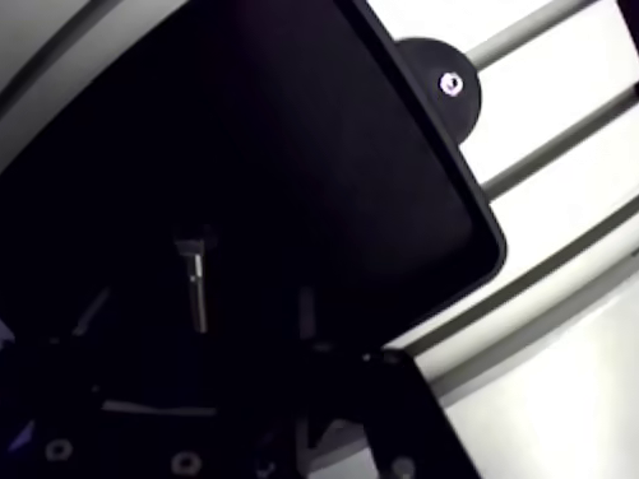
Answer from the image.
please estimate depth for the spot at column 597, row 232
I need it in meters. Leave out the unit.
0.208

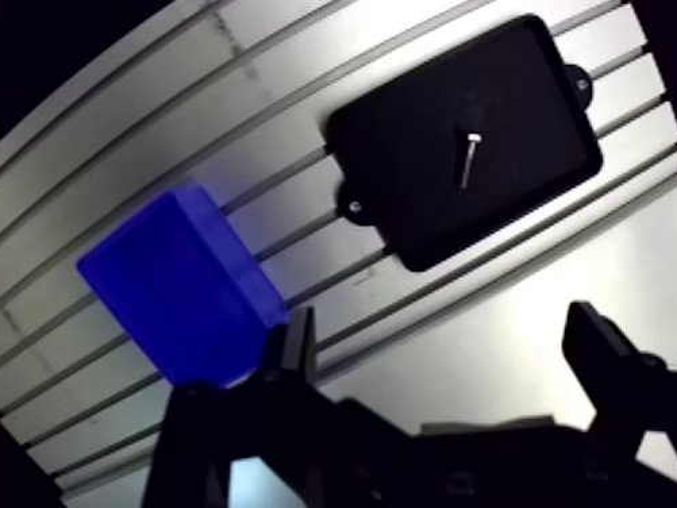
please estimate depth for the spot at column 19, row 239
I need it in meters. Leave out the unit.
0.429

